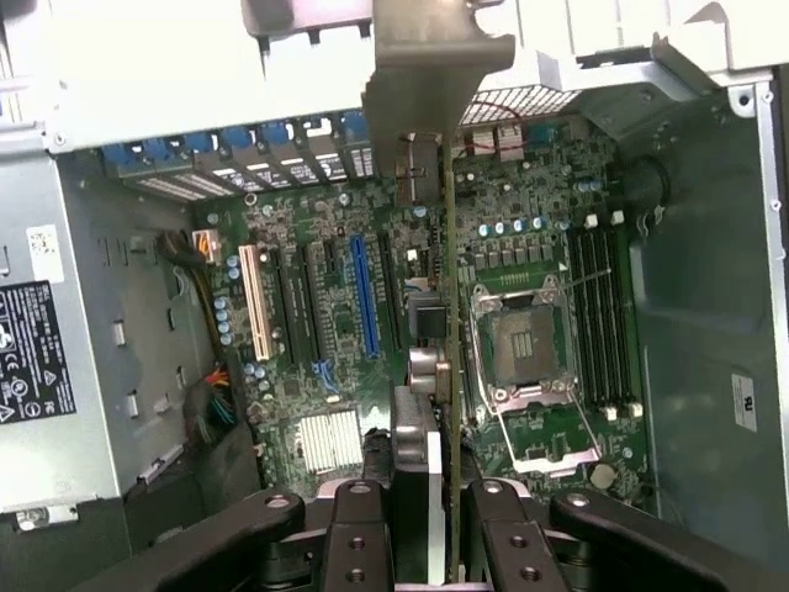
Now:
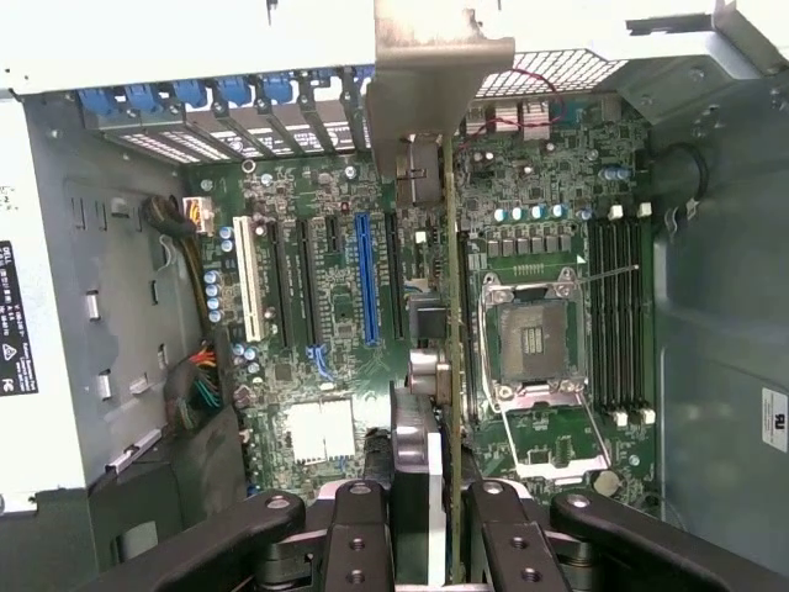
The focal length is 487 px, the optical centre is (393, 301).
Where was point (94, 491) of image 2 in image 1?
[128, 500]
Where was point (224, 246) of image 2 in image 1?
[232, 273]
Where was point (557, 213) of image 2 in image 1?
[538, 225]
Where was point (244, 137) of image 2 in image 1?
[245, 174]
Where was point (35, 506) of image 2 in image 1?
[76, 516]
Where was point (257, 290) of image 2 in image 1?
[263, 312]
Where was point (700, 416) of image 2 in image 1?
[686, 407]
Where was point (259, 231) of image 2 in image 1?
[263, 258]
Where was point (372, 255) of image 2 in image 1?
[369, 274]
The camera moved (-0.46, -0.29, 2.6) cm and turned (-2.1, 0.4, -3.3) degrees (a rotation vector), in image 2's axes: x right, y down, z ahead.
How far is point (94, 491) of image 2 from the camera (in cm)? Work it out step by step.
Same point in image 1: (128, 500)
Lens distortion: small
With the camera's turn undone = (128, 500) rotated by (2.1, -0.4, 3.3) degrees = (117, 465)
Disparity in y = 465 - 491 = -26 px
Pixels from centre = 465 - 301 = 164 px
Depth = (focal length * move down - pixels from centre * move ahead) / disparity = (487 * (-0.29) - 164 * 2.6) / (-26) = (-141.23 - 426.4) / (-26) = -567.63 / (-26) = 21.8 cm
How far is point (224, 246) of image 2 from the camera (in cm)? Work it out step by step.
Same point in image 1: (232, 273)
Lens distortion: small
With the camera's turn undone = (232, 273) rotated by (2.1, -0.4, 3.3) degrees = (230, 246)
Disparity in x = 230 - 224 = 6 px, too small to triangulate
Estimated depth: about 33.4 cm
